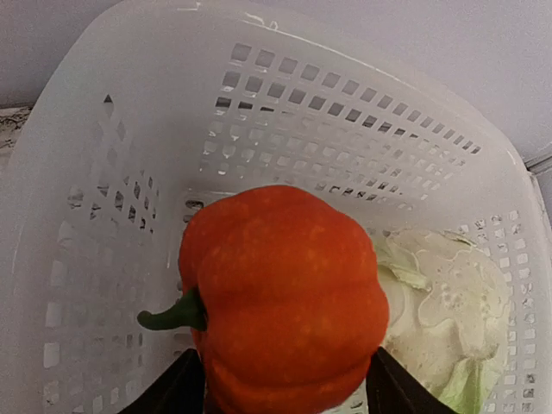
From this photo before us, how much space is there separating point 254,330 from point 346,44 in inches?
4.58

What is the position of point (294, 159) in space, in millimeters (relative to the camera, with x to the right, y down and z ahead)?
(8, -31, 168)

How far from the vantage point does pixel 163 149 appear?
5.20 inches

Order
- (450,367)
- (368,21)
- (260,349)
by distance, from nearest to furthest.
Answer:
(260,349), (450,367), (368,21)

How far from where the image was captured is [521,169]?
0.16 metres

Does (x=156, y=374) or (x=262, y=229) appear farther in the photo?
(x=156, y=374)

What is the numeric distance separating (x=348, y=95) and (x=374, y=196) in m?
0.10

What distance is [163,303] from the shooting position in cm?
14.2

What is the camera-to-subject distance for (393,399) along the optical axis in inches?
2.58

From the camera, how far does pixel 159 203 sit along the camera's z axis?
0.15 metres

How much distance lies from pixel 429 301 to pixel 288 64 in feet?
0.40

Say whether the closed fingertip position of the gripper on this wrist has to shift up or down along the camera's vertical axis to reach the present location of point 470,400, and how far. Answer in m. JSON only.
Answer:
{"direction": "down", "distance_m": 0.036}

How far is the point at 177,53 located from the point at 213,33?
1.6cm

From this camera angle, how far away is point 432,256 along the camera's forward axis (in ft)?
0.46

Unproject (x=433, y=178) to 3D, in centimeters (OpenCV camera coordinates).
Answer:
(10.9, -2.4, 19.0)

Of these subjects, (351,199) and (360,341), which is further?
(351,199)

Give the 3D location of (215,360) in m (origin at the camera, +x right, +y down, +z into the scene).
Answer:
(-0.020, 0.044, 0.077)

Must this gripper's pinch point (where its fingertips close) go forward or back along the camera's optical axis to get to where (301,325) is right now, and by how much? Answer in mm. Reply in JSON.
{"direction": "back", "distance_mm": 19}

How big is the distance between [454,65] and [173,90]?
23.9 cm

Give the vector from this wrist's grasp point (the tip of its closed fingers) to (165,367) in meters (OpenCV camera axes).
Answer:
(-0.062, 0.029, 0.037)

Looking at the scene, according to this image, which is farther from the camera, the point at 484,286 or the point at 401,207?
the point at 401,207

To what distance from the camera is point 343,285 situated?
8.2cm

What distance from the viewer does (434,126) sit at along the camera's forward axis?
0.15 meters

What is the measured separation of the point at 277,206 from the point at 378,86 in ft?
0.27

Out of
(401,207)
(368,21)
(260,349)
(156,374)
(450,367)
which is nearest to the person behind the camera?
(260,349)

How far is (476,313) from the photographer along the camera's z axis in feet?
0.39

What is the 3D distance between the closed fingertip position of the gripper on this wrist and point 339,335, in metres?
0.03
